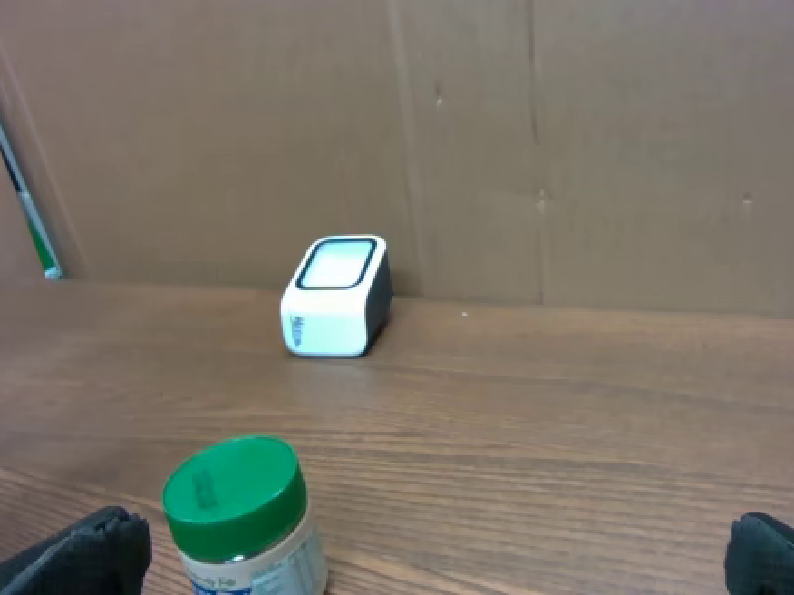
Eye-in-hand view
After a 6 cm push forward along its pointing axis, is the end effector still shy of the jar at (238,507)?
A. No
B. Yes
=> B. Yes
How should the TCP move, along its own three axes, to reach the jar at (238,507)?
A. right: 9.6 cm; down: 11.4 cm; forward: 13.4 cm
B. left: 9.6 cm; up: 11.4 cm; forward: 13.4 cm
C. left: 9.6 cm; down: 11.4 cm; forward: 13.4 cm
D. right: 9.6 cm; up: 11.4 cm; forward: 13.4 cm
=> C. left: 9.6 cm; down: 11.4 cm; forward: 13.4 cm
